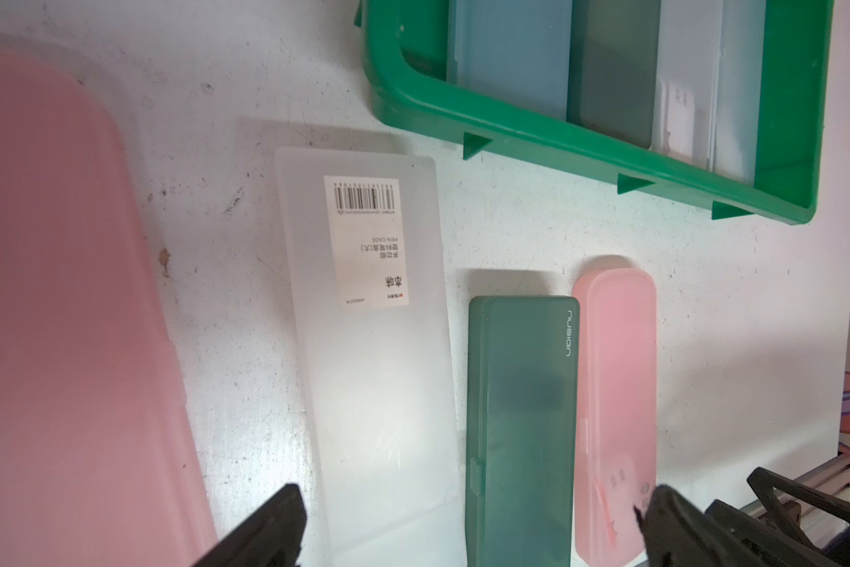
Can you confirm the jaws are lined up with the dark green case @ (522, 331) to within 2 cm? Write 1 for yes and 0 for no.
0
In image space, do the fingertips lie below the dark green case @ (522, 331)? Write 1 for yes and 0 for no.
1
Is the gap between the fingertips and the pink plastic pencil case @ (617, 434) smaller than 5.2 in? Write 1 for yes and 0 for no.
0
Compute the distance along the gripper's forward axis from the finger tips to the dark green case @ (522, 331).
11.6 cm
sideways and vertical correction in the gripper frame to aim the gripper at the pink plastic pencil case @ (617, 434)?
right by 10.9 cm and down by 11.3 cm
